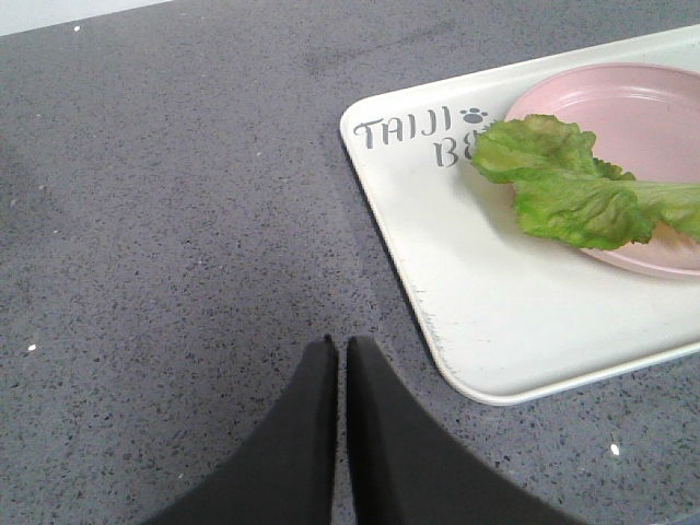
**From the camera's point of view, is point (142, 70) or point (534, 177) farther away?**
point (142, 70)

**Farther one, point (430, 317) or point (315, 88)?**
point (315, 88)

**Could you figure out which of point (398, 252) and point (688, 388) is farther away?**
point (398, 252)

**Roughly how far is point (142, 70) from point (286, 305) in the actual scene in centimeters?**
30.5 centimeters

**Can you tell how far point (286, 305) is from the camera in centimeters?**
32.2 centimeters

